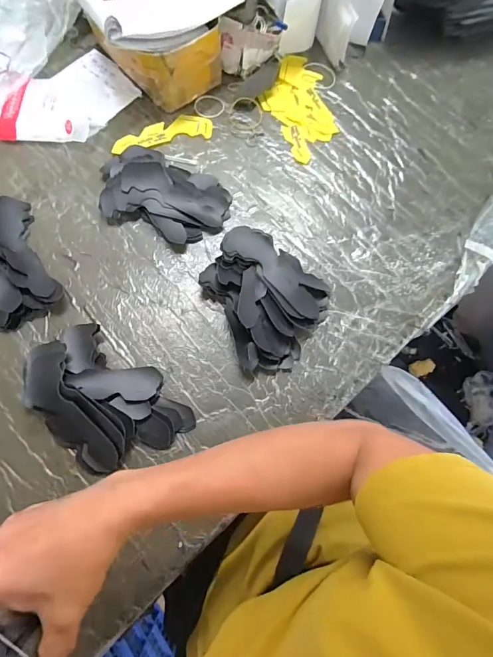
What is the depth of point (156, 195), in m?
0.512
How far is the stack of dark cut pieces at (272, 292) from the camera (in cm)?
48.5
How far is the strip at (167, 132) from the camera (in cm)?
58.0
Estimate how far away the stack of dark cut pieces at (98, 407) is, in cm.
43.5
